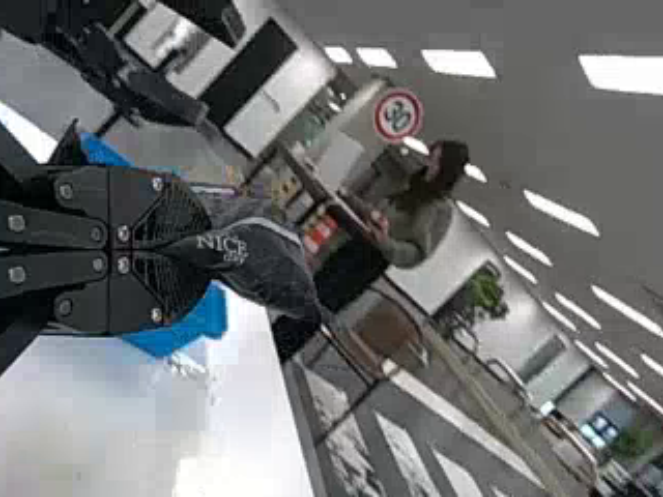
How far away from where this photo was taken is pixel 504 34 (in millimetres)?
3292

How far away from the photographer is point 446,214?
6.862 ft

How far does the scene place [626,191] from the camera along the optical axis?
355.0 cm

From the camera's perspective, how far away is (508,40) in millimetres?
3304

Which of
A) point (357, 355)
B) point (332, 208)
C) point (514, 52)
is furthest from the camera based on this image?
point (514, 52)

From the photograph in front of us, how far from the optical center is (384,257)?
2008 millimetres

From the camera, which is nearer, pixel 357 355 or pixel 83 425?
pixel 83 425

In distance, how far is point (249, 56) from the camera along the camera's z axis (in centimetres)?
643.2

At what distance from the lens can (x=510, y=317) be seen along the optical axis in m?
6.85

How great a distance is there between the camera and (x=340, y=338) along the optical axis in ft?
8.34

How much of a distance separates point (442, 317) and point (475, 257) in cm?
105.0

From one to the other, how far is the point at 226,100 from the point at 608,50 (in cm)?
509.2

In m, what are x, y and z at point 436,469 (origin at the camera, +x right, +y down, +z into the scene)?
(0.739, 1.556, 3.129)

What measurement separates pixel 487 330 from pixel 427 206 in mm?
5383

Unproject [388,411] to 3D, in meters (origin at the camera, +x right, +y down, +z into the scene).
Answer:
(0.432, 1.225, 3.370)

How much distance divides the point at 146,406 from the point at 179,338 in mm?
78

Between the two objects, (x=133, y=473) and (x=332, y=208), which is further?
(x=332, y=208)

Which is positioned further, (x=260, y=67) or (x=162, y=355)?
(x=260, y=67)

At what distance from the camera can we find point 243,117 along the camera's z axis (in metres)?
6.56

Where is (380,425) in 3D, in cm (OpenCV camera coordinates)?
(33.3, 120.4, 304.1)

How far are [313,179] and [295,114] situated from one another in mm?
4989

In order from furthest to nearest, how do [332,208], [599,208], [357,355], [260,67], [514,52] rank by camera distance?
[260,67], [599,208], [514,52], [357,355], [332,208]

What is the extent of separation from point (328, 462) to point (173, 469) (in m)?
1.98
